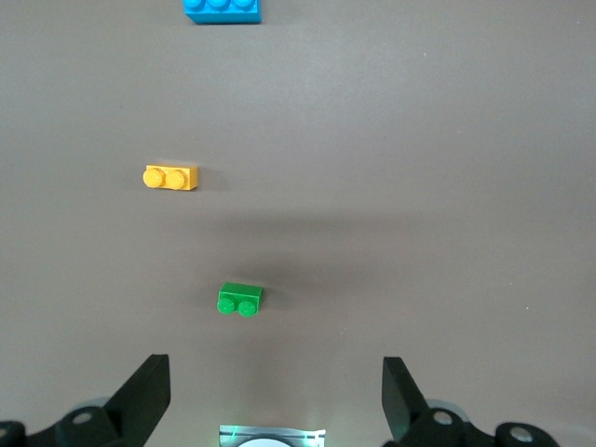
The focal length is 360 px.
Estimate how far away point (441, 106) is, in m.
0.510
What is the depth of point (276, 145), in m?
0.527
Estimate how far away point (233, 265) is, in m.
0.575
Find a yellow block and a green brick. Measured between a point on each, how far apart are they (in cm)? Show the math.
Yellow block: pixel (170, 175), depth: about 50.2 cm
Green brick: pixel (240, 300), depth: about 54.4 cm
Gap across the image: about 20.4 cm
Depth gap = 54.4 - 50.2 = 4.2 cm
Straight-line distance = sqrt(gap across the image^2 + depth gap^2) = sqrt(20.4^2 + 4.2^2) = 20.8 cm
